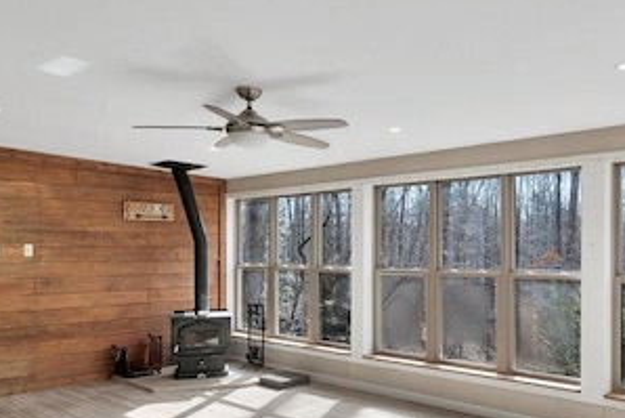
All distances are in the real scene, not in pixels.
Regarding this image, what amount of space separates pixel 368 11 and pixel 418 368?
13.4ft

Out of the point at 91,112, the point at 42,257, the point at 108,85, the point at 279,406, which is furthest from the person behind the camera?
the point at 42,257

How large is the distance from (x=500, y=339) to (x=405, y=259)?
57.3 inches

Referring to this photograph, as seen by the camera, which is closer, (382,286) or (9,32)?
(9,32)

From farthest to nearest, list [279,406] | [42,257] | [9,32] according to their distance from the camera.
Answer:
[42,257] → [279,406] → [9,32]

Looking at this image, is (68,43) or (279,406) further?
(279,406)

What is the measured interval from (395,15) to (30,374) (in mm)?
5743

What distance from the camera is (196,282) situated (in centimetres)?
752

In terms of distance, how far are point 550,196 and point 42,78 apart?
13.1 ft

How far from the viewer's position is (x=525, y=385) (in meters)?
4.91

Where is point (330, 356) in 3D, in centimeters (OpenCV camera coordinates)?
(23, 170, 678)

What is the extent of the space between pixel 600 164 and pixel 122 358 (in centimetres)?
560

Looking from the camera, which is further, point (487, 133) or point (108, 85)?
point (487, 133)

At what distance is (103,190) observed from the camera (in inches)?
288

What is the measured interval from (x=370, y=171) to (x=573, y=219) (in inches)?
90.4

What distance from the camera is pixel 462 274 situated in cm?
575

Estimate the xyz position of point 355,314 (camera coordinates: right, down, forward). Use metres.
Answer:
(0.51, 1.18, 6.60)

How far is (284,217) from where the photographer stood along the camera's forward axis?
26.2ft

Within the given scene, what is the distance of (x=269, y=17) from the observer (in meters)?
2.76

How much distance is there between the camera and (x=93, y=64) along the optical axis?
3567 mm

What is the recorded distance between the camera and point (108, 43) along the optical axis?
3209 mm

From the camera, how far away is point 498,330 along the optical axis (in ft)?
17.6

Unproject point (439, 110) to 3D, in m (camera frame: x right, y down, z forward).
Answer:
(0.92, -0.69, 4.25)
